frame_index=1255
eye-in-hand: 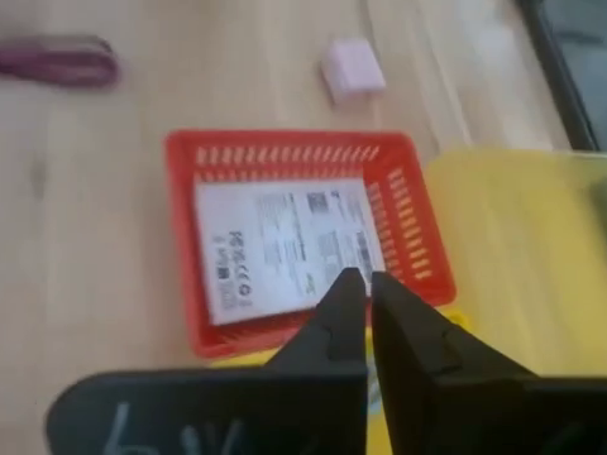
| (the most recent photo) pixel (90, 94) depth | 27 cm |
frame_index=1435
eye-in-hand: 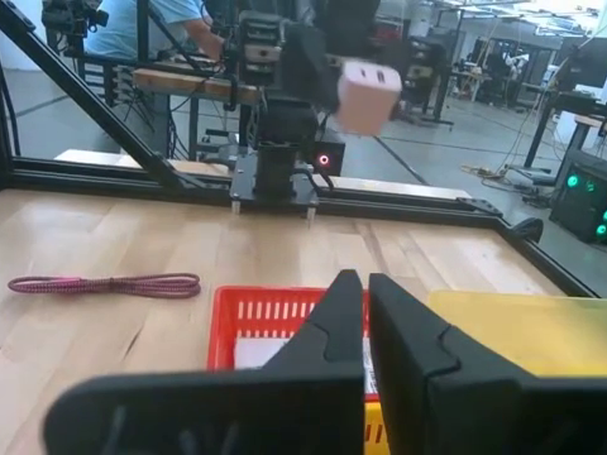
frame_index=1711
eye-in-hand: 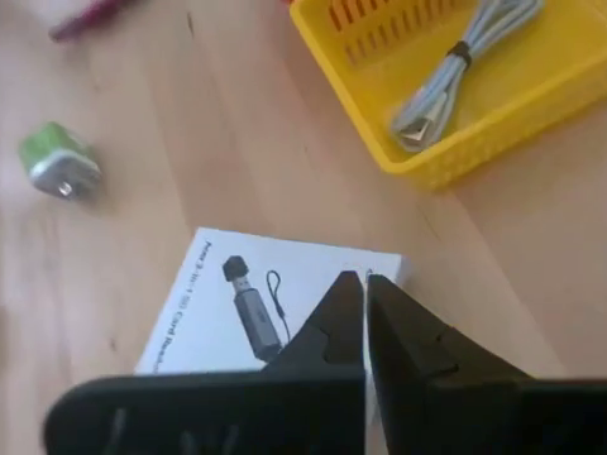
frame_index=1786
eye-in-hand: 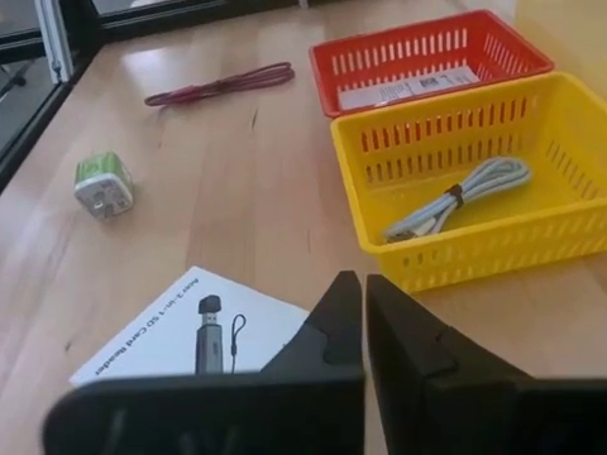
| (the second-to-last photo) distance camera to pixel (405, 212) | 20 cm |
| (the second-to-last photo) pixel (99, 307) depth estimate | 26 cm |
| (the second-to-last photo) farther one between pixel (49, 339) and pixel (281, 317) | pixel (49, 339) |
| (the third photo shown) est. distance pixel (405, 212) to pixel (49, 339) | 22 cm |
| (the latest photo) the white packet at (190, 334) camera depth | 21 cm |
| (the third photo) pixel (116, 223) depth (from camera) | 27 cm |
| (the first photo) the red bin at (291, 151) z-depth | 25 cm |
